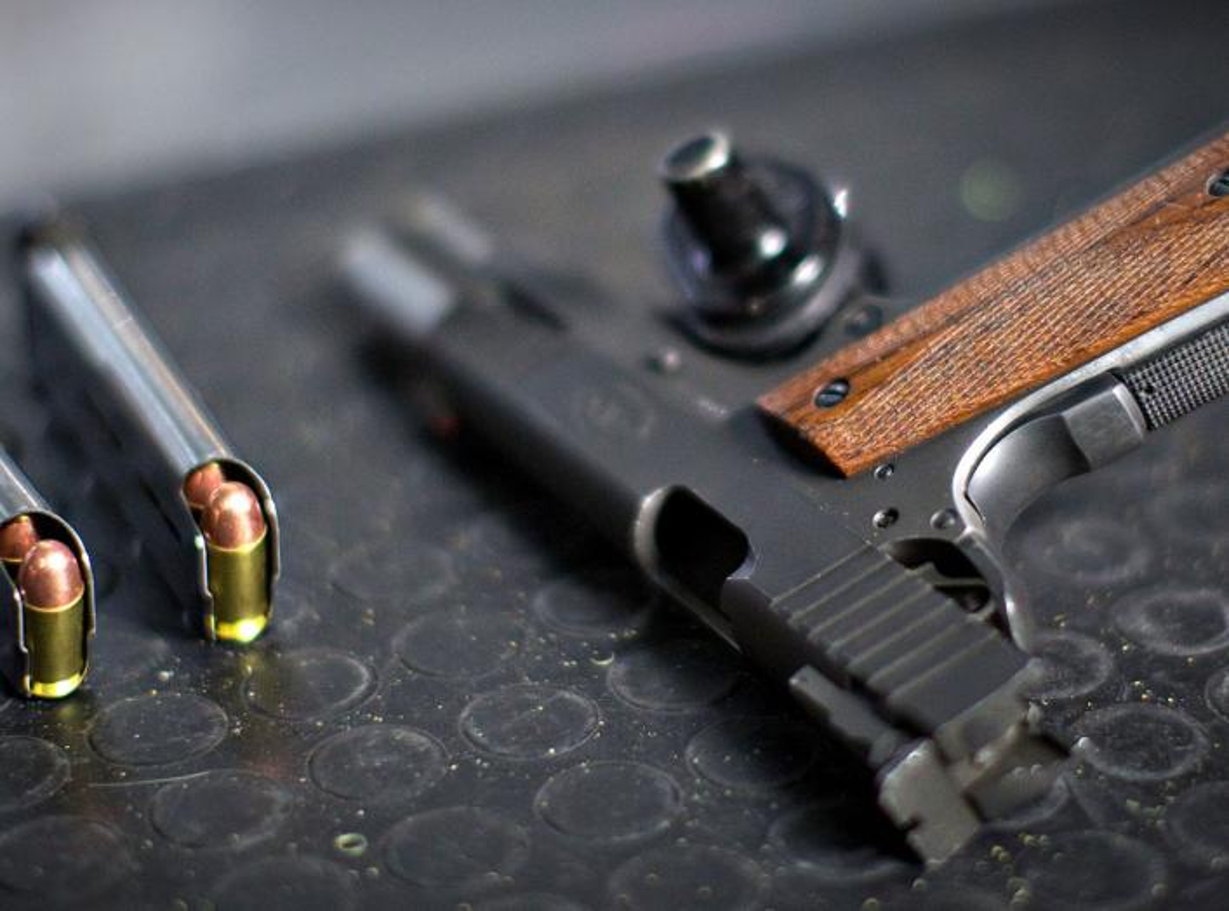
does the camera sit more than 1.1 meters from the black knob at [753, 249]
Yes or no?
No.

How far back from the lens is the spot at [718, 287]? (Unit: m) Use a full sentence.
From where the picture was taken, the spot at [718, 287] is about 0.672 meters away.

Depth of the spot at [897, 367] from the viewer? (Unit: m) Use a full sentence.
In camera coordinates, the spot at [897, 367] has a depth of 0.611 meters.

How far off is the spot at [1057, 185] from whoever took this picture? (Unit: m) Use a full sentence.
From where the picture was taken, the spot at [1057, 185] is about 0.857 meters away.

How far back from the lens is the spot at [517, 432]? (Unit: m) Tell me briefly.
The depth at the spot at [517, 432] is 0.678 meters.

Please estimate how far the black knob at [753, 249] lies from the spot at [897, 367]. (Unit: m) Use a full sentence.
The direct distance between the black knob at [753, 249] and the spot at [897, 367] works out to 0.072 meters.

